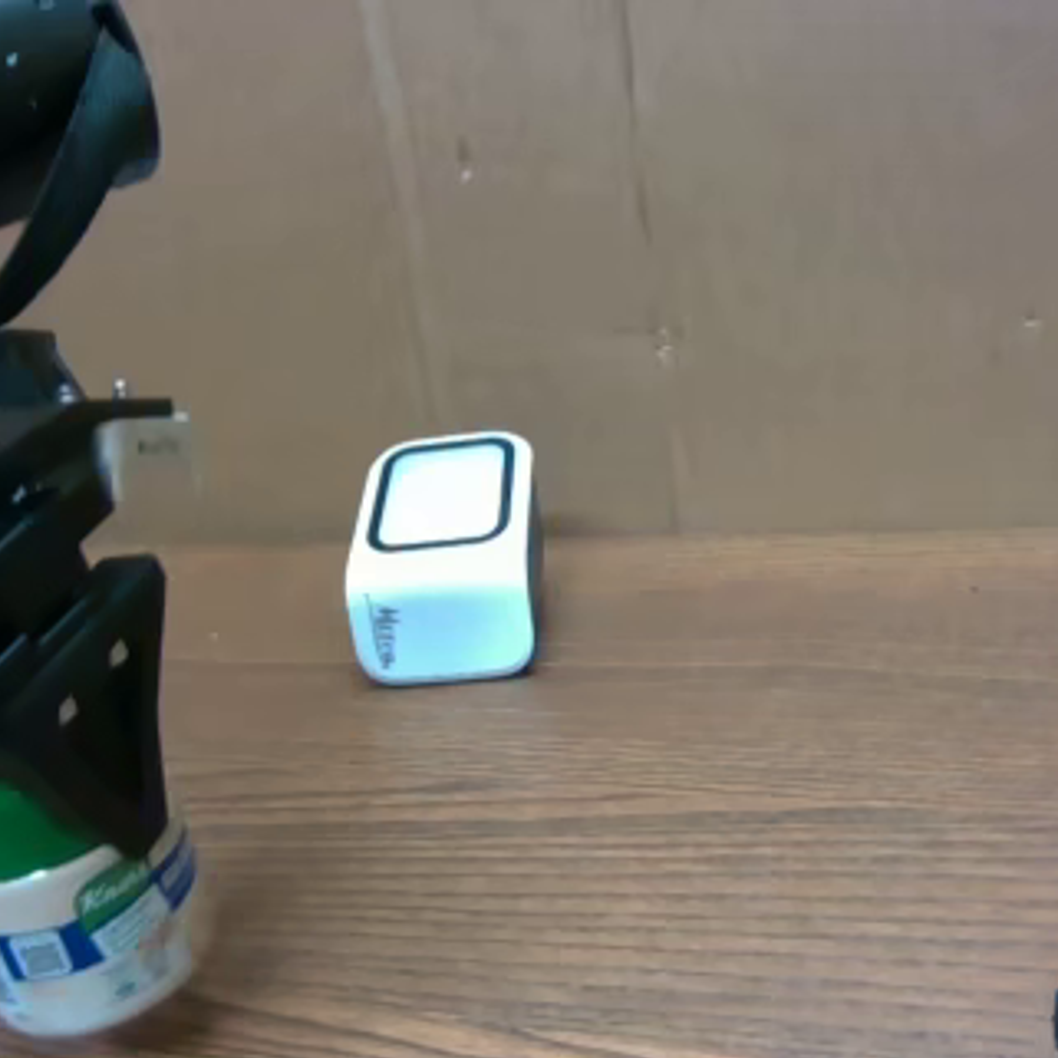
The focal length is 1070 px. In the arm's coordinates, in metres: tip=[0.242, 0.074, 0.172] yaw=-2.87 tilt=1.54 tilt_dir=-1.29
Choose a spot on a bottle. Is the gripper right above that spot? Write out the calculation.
Bottle: pixel (87, 917)
Spot straight below the gripper: below the image
Error right in the image ≈ -0.141 m
Error up in the image ≈ 0.144 m
Image right, in the arm's axes = (cos(yaw), sin(yaw)) = (cos(-2.87), sin(-2.87)) = (-0.963, -0.268)
Image up, in the arm's axes = (-sin(yaw), cos(yaw)) = (0.268, -0.963)
Move = error right × image right + error up × image up = -0.141 × (-0.963, -0.268) + 0.144 × (0.268, -0.963) = (0.174, -0.101) m
Goal = tip + move = (0.242, 0.074) + (0.174, -0.101) = (0.416, -0.027) m
Distance to move = √(0.174² + (-0.101)²) = 0.201 m
Lined up (within 0.02 m)? 0.201 ≥ 0.02, so no
